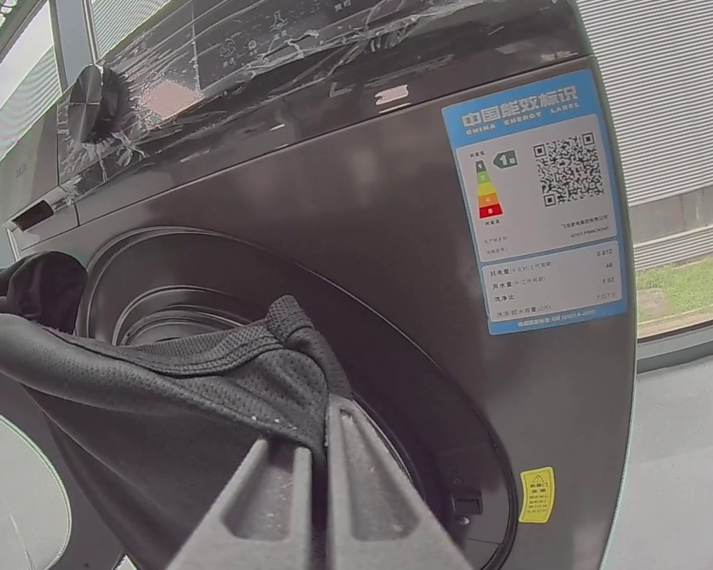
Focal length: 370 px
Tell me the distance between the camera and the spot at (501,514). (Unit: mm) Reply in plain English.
The camera is separated from the spot at (501,514) by 224 mm.
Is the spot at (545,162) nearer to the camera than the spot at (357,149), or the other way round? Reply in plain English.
In the depth comparison of the spot at (357,149) and the spot at (545,162), the closer one is the spot at (545,162).
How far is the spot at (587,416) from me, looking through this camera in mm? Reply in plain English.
Relative to the camera, the spot at (587,416) sits at a depth of 178 mm.
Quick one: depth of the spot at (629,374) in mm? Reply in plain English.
From the viewpoint of this photo, the spot at (629,374) is 162 mm away.
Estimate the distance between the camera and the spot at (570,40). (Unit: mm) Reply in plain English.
From where the picture was taken, the spot at (570,40) is about 115 mm away.
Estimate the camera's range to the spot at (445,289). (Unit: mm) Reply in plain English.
The estimated depth of the spot at (445,289) from the camera is 177 mm.
